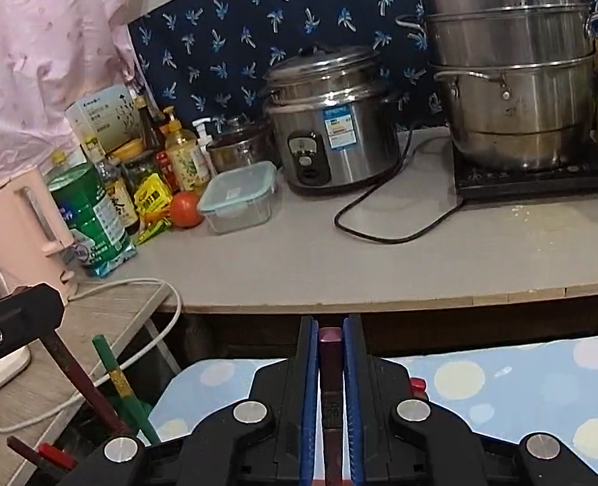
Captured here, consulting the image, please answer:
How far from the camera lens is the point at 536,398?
34.0 centimetres

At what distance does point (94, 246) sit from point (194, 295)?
0.910 feet

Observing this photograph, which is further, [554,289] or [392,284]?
[392,284]

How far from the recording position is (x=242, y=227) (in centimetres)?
78.2

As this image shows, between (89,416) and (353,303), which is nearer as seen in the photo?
(353,303)

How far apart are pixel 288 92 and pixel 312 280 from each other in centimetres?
36.1

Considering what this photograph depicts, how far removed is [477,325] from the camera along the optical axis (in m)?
0.509

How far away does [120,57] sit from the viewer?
1.047 m

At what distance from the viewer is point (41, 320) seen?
13.7 cm

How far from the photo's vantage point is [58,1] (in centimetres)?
77.3

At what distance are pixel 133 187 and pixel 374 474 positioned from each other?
982 mm

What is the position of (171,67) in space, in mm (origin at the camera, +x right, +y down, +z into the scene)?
(-374, -496, 1083)

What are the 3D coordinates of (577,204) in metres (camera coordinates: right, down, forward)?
(0.430, -0.056, 0.542)

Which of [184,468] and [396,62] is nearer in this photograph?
[184,468]

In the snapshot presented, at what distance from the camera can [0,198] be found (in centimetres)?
55.0

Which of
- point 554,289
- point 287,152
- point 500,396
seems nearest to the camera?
point 500,396

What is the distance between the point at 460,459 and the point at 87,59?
1.169m

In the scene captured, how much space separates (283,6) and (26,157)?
698 millimetres

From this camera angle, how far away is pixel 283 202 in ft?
2.794

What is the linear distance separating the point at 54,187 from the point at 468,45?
2.504ft

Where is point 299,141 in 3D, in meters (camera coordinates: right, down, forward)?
(-0.001, -0.186, 0.747)

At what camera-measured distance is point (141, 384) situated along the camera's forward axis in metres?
0.728

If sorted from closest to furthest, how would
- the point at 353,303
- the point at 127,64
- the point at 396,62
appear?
1. the point at 353,303
2. the point at 396,62
3. the point at 127,64
